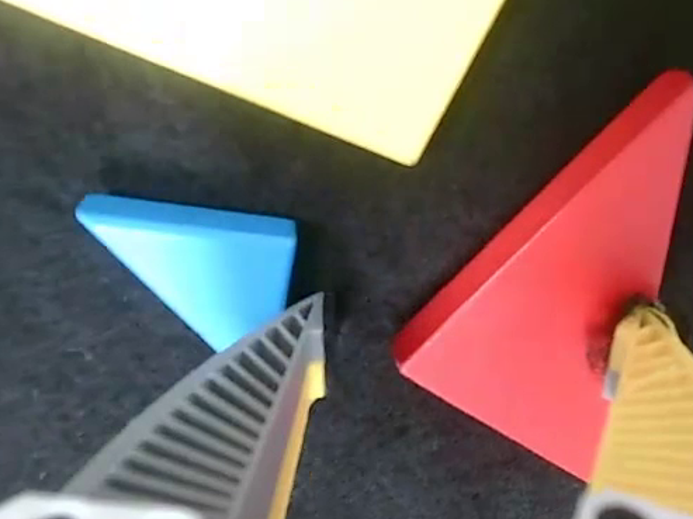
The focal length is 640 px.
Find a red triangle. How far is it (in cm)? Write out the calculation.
Position in the image: (499, 343)
Edge pixels: (483, 422), (684, 74)
Size in pixels = √((684 - 483)² + (422 - 74)²) = 402 px
Physical size ≈ 7.4 cm
Depth = focal length × physical size / size in pixels = 640 × 7.4 / 402 = 11.8 cm
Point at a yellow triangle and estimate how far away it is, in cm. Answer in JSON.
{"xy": [338, 6], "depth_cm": 8.8}
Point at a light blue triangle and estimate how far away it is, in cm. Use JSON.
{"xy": [215, 265], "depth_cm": 10.2}
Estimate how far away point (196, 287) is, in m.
0.10
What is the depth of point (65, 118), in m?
0.10
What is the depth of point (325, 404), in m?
0.13
